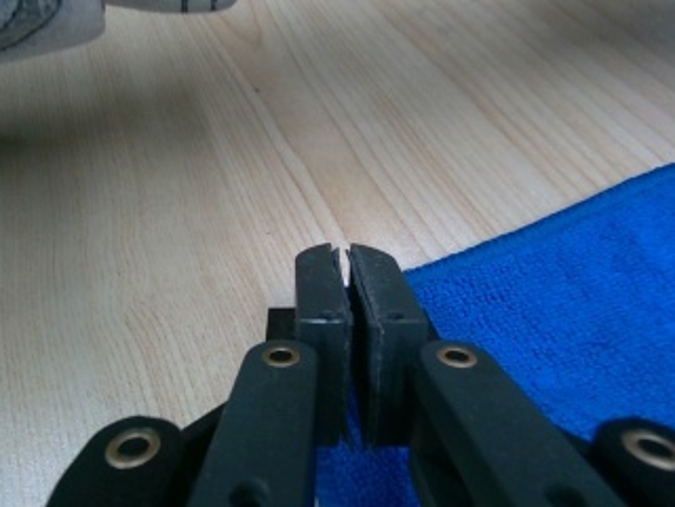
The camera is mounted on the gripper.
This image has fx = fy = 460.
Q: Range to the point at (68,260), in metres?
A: around 0.135 metres
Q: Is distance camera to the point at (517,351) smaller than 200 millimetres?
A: yes
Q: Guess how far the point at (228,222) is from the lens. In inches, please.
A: around 5.6 inches
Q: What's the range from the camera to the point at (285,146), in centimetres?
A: around 15.9 centimetres
